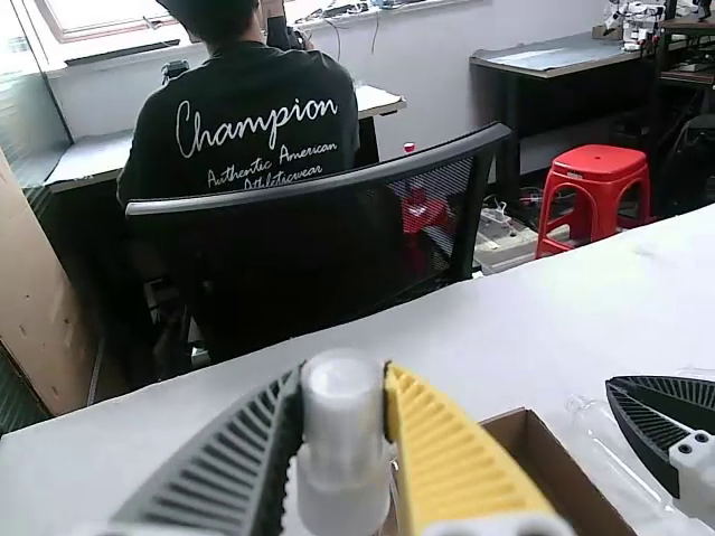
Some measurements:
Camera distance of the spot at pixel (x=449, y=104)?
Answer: Close to 220.5 centimeters.
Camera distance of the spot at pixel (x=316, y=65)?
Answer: Close to 95.5 centimeters.
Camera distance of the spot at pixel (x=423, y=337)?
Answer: Close to 58.1 centimeters.
